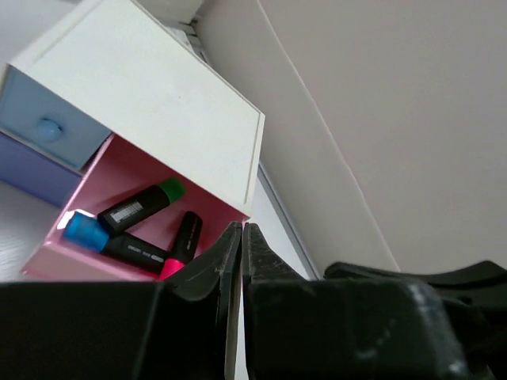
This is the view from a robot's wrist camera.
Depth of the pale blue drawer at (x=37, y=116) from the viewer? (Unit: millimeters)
240
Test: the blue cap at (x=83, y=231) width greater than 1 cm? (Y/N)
Y
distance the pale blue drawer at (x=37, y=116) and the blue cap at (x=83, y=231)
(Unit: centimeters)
10
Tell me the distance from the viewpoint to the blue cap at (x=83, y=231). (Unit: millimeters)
257
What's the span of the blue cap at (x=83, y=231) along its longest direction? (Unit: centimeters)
3
